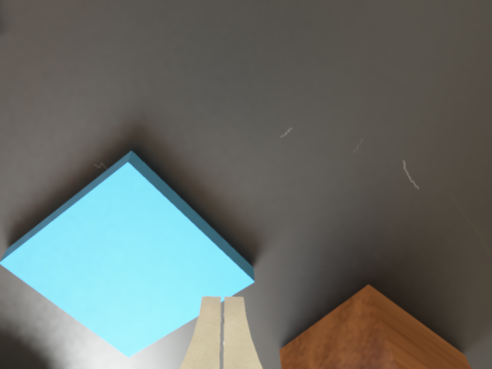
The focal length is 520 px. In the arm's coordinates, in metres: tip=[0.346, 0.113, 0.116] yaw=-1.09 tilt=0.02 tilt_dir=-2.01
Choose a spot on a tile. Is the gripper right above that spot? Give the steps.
Tile: pixel (128, 258)
Spot straight below the gripper: (222, 206)
Error right in the picture ≈ -0.036 m
Error up in the picture ≈ -0.019 m
Picture right, in the arm's axes = (cos(yaw), sin(yaw)) = (cos(-1.09), sin(-1.09)) = (0.462, -0.887)
Picture up, in the arm's axes = (-sin(yaw), cos(yaw)) = (0.887, 0.462)
Move = error right × picture right + error up × picture up = -0.036 × (0.462, -0.887) + (-0.019) × (0.887, 0.462) = (-0.033, 0.023) m
Target = tip + move = (0.346, 0.113) + (-0.033, 0.023) = (0.313, 0.136) m
Length of the move = √((-0.033)² + 0.023²) = 0.040 m
Lined up (within 0.02 m)? 0.040 ≥ 0.02, so no
